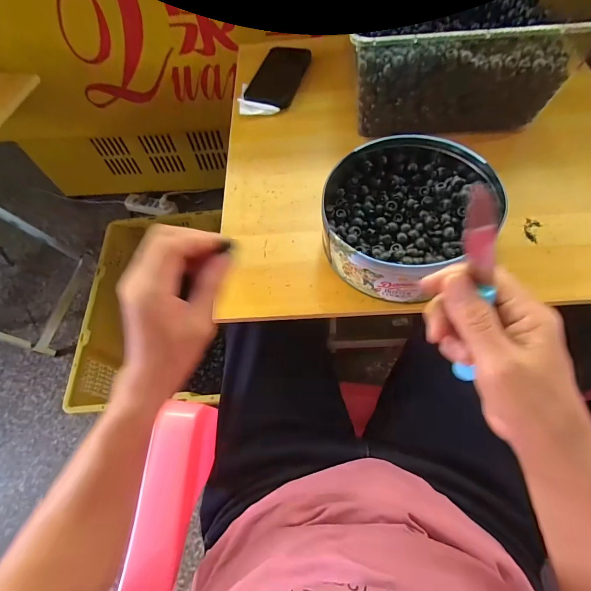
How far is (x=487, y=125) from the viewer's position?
48.9cm

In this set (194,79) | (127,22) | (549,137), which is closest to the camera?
(549,137)

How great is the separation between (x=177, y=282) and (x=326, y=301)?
19.1cm

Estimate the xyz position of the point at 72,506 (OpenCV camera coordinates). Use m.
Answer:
(-0.170, 0.161, 0.256)

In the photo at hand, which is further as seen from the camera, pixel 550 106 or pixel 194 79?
pixel 194 79

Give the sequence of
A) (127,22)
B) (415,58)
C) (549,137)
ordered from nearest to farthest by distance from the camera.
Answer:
1. (415,58)
2. (549,137)
3. (127,22)

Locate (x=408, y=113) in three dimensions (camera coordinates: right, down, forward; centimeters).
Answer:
(15.7, -25.4, 46.9)

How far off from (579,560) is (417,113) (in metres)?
0.50

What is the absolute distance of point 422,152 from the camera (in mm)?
421

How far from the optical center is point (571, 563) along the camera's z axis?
23.7cm

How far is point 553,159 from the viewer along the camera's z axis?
46.0 cm

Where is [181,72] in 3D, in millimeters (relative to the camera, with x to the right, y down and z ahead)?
(-261, -512, 769)

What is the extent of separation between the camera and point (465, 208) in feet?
1.25

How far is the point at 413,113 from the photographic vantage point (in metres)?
0.47

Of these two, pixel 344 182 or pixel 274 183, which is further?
pixel 274 183

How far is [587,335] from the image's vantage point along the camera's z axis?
84.7 centimetres

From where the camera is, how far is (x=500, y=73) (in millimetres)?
416

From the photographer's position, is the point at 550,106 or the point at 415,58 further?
the point at 550,106

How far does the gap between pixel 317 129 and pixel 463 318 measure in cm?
41.9

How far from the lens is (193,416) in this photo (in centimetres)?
38.4

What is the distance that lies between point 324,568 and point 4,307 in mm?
1218

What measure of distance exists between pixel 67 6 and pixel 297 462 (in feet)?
2.99

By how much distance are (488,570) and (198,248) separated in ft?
1.14
